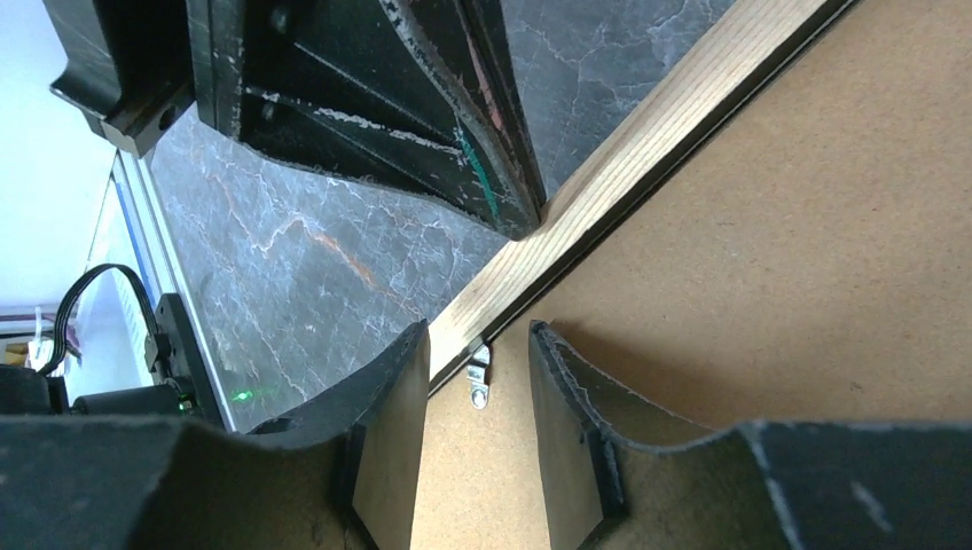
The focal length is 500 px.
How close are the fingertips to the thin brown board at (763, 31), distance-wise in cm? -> roughly 10.3 centimetres
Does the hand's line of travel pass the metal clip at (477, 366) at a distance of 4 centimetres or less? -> Yes
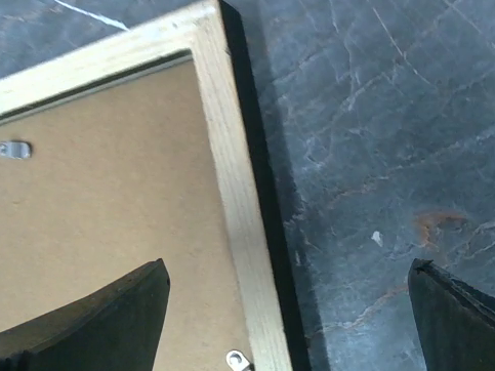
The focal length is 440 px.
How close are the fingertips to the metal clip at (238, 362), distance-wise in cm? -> roughly 6.4 centimetres
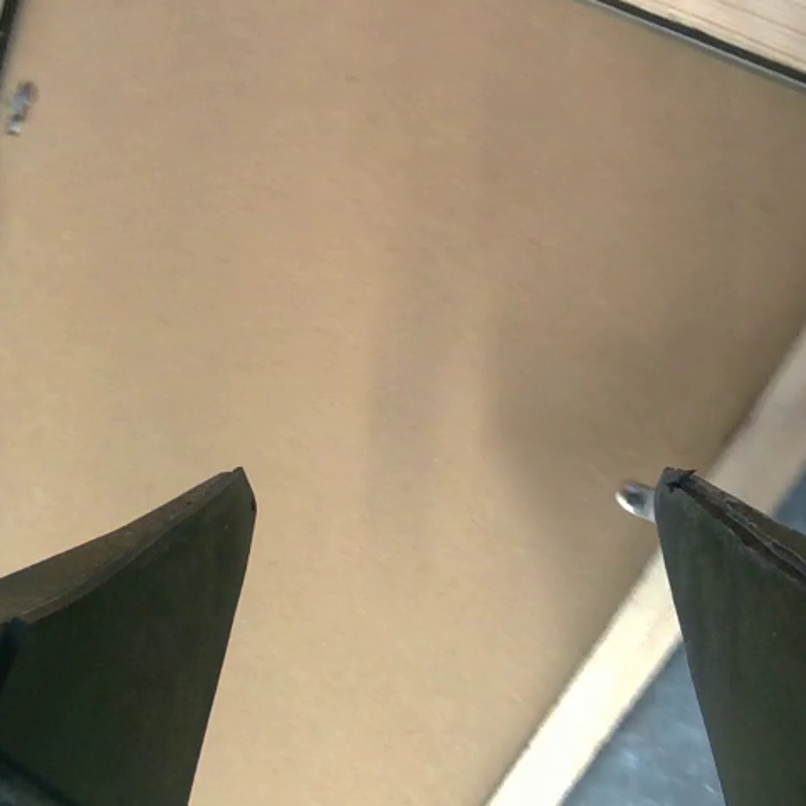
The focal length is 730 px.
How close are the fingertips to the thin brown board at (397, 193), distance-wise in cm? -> roughly 10.8 centimetres
